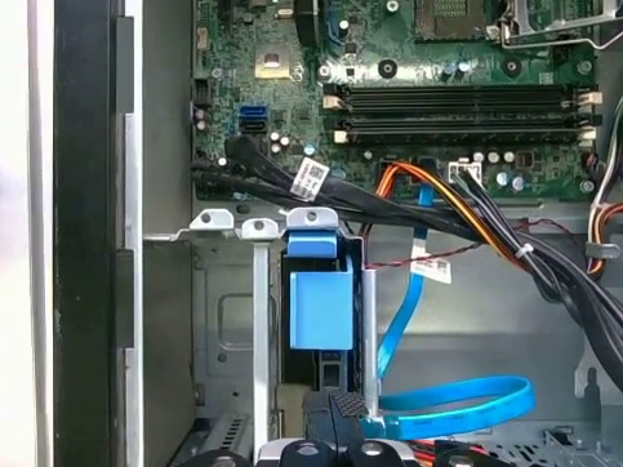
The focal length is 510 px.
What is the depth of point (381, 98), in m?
0.305
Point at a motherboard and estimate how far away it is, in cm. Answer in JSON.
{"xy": [356, 48], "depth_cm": 31.3}
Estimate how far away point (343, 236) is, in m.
0.179
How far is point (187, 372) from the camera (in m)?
0.309
